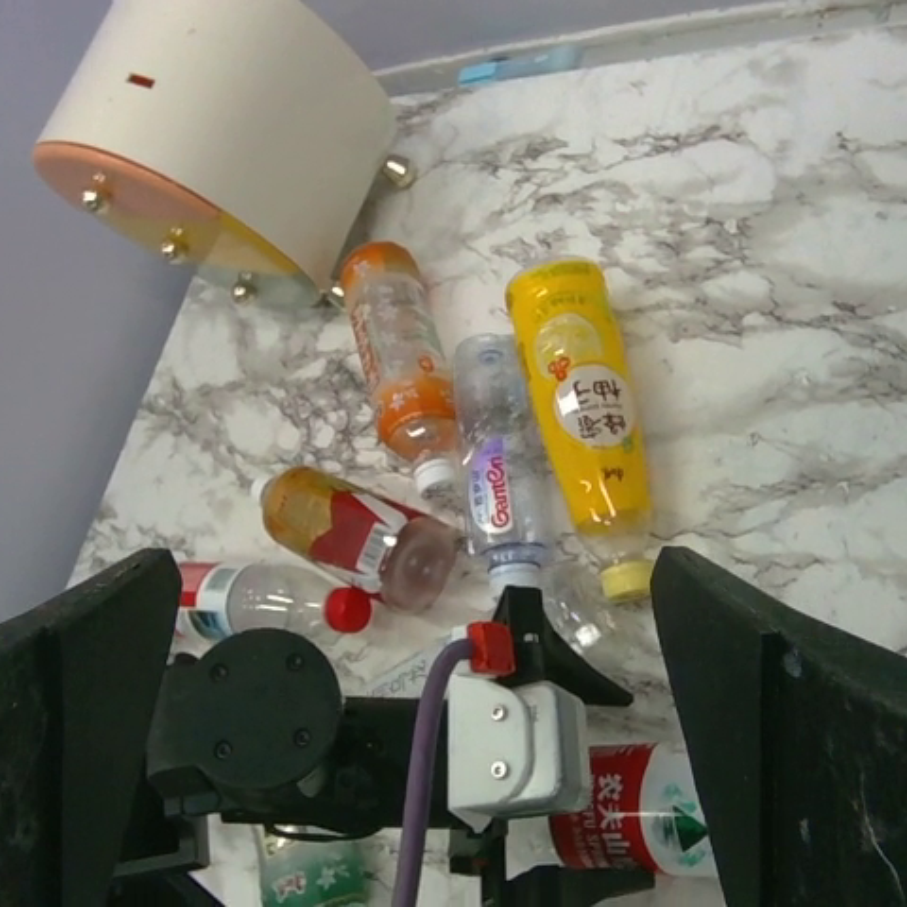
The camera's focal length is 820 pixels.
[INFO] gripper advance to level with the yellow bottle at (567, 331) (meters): 0.300
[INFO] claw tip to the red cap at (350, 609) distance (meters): 0.429
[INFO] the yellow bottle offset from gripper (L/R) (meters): 0.084 to the right
